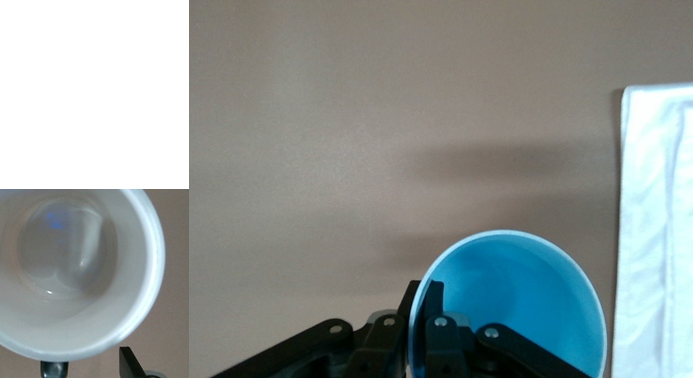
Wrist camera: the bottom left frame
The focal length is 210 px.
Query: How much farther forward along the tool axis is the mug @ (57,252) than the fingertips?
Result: approximately 0.022 meters
